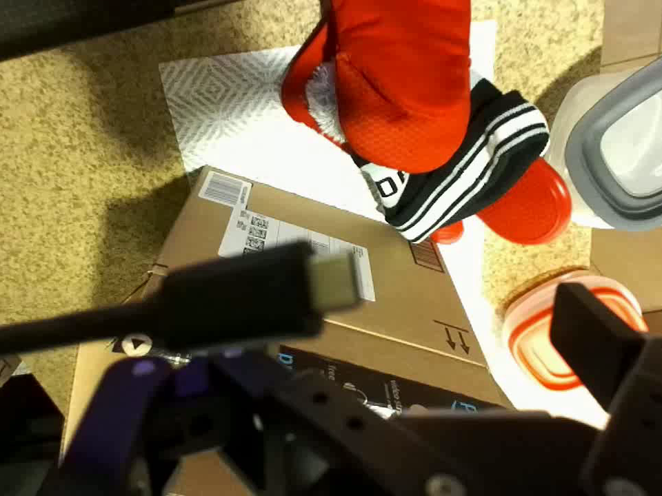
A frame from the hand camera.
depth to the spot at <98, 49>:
536 mm
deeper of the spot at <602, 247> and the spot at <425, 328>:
the spot at <602, 247>
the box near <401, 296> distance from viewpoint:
501 mm
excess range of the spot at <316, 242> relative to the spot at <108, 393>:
433 mm
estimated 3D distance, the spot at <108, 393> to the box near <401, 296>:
418 mm
